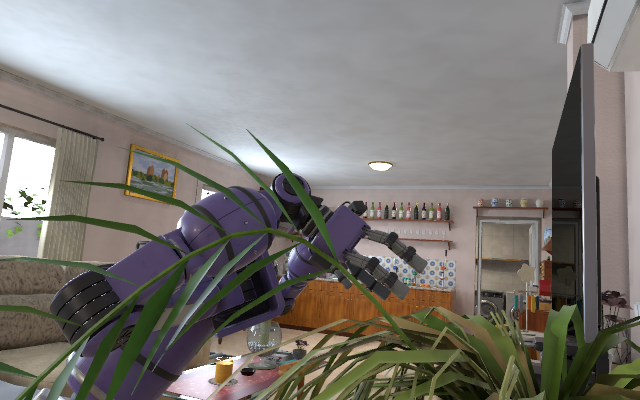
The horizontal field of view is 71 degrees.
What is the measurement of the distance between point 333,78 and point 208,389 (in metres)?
2.36

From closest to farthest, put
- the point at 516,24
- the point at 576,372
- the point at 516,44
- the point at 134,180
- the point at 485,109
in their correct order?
the point at 576,372 < the point at 516,24 < the point at 516,44 < the point at 485,109 < the point at 134,180

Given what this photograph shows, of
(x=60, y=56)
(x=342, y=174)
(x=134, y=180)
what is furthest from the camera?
(x=342, y=174)

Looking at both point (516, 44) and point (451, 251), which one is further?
point (451, 251)

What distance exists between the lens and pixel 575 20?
241.8cm

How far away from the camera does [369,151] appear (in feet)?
18.57

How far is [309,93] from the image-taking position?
386.3cm

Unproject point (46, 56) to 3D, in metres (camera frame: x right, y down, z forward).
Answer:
(-2.116, -1.110, 3.489)

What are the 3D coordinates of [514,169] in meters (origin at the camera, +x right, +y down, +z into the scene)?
(2.613, -0.410, 6.059)

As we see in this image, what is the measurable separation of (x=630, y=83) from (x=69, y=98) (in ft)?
14.94

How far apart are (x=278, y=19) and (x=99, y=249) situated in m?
3.36

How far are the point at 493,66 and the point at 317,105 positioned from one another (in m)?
1.59

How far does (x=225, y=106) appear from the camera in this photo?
435.2 centimetres

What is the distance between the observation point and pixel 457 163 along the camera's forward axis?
5.95 m

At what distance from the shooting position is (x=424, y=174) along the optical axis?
677.7 centimetres

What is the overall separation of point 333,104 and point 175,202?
3.94 m

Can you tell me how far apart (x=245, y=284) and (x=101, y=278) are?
372mm

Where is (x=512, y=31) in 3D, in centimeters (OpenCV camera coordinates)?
(113.6, -99.4, 266.0)

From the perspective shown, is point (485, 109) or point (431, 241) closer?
point (485, 109)

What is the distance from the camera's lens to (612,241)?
7.198ft

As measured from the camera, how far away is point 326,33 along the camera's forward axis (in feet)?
9.31

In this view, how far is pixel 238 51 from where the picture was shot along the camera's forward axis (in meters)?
3.17

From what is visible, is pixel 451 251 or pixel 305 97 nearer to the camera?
pixel 305 97
